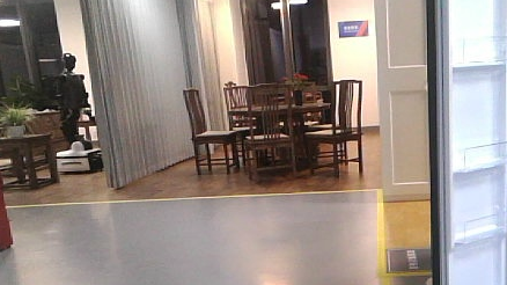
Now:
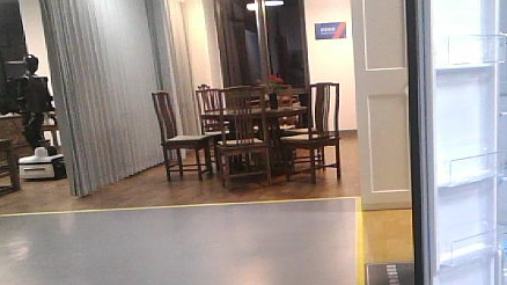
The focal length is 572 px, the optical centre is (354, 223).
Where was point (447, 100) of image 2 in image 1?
[462, 95]
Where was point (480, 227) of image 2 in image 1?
[492, 210]
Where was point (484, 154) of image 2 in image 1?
[496, 143]
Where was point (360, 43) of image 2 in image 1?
[383, 41]
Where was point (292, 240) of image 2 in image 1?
[317, 228]
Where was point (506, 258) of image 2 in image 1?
out of view
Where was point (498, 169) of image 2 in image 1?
out of view
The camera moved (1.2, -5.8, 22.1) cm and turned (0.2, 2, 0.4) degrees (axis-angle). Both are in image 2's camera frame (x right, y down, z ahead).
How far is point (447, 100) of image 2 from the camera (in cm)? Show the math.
In image 1: (462, 95)
Lens distortion: small
Without the rotation = (462, 95) rotated by (-0.2, -2, -0.4) degrees = (440, 97)
Shift in x = 440 − 447 = -7 px, too small to triangulate
Depth ≈ 180.8 cm
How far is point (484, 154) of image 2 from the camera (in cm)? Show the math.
In image 1: (496, 143)
Lens distortion: small
Without the rotation = (496, 143) rotated by (-0.2, -2, -0.4) degrees = (474, 145)
Shift in x = 474 − 484 = -10 px
Pixels from centre = 474 − 354 = 120 px
Depth = (focal length × move right − pixels from centre × move ahead) / shift = (572 × 1.2 − 120 × 22.1) / (-10) = (686.4 − 2652) / (-10) = -1965.6 / (-10) = 196.6 cm
